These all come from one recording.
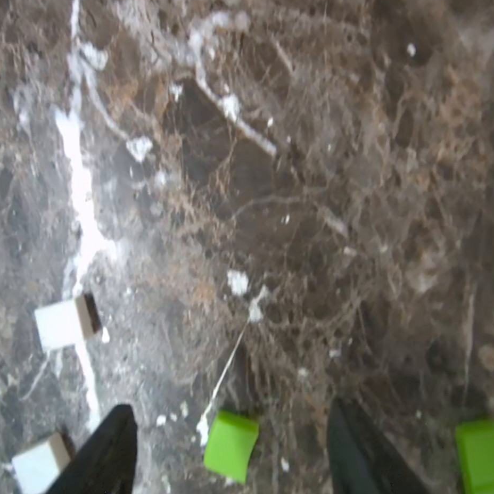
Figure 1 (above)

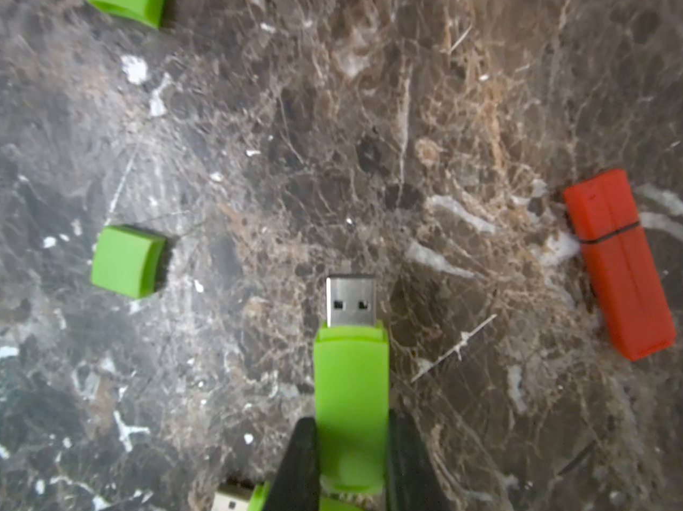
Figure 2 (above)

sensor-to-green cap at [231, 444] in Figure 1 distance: 13.4 cm
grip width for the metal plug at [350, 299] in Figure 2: 1.2 cm
